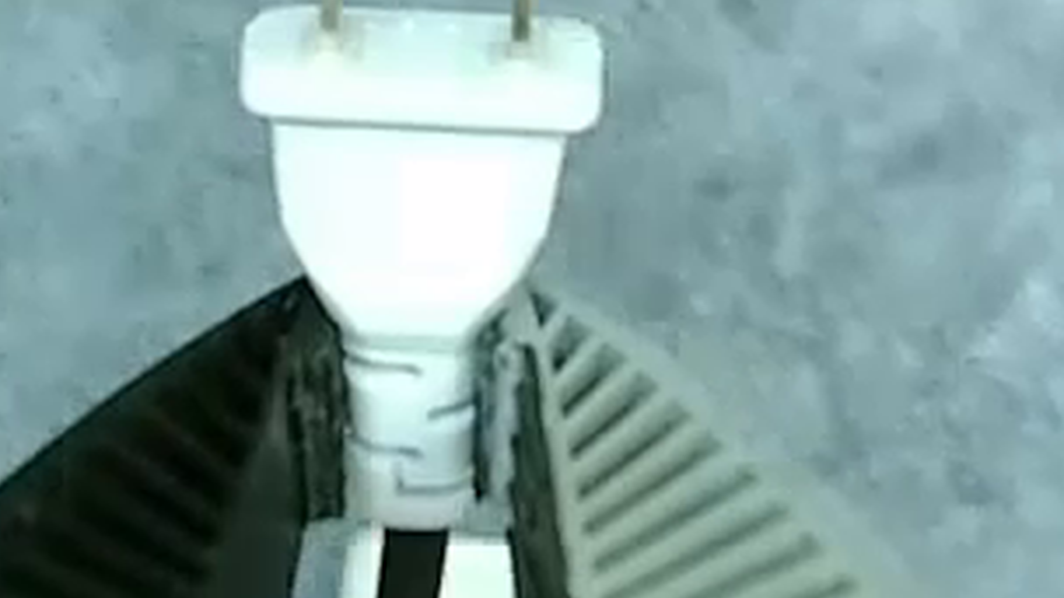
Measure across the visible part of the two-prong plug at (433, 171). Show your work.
Actual size ≈ 2.0 cm
Edge pixels: (274, 171), (558, 171)
Size in pixels = 558 - 274 = 284 px
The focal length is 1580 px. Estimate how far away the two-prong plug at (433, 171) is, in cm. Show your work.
Distance from the camera = focal length · actual size / size in pixels = 1580 · 2.0 / 284 = 11.1 cm
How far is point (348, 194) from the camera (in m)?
0.113
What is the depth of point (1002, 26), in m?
0.158
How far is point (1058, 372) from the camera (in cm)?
17.3
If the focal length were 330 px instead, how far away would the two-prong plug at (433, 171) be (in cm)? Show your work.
Distance from the camera = focal length · actual size / size in pixels = 330 · 2.0 / 284 = 2.3 cm
